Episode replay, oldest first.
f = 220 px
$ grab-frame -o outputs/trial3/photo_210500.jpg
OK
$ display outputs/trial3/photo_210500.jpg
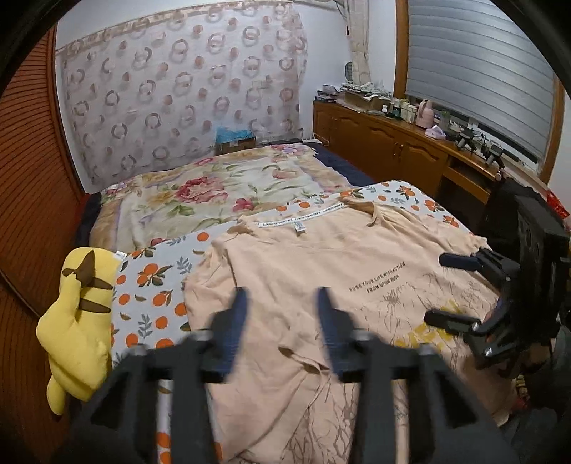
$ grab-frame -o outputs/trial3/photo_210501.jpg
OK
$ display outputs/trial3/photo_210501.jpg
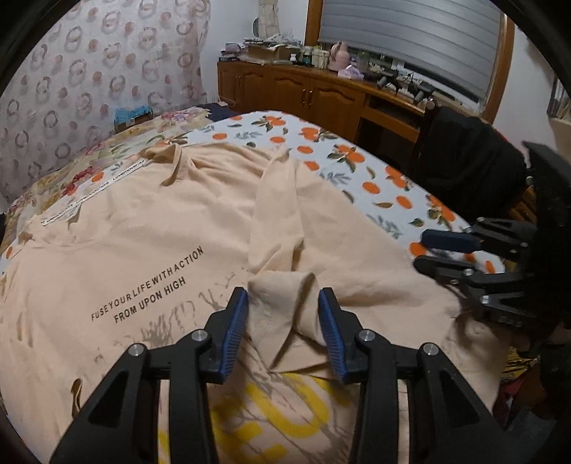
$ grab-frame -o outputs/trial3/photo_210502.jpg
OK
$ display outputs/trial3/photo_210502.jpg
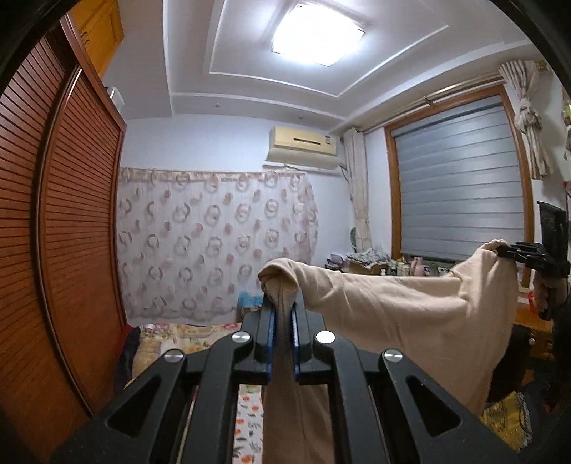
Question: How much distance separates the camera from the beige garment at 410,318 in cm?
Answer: 12.5 centimetres

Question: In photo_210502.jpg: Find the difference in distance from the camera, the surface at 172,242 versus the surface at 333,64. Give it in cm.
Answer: 61.5 centimetres

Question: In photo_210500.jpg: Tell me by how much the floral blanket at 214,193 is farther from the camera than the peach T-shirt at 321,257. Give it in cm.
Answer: 67.4 centimetres

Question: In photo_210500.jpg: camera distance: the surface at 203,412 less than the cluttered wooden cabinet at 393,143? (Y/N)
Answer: Y

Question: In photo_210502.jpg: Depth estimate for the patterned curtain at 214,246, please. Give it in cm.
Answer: 216.6 centimetres

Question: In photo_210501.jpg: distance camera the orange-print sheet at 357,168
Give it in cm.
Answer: 25.1 centimetres

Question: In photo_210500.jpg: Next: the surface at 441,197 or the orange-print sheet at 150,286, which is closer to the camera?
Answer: the orange-print sheet at 150,286

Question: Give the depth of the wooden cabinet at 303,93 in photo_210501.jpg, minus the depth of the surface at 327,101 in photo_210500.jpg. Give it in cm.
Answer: -66.7 centimetres

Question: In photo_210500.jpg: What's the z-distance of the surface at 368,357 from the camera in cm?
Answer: 6.8 centimetres

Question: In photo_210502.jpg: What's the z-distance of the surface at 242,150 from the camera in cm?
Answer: 223.0 centimetres

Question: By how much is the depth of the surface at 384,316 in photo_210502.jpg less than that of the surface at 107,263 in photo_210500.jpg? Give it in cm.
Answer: 28.1 centimetres

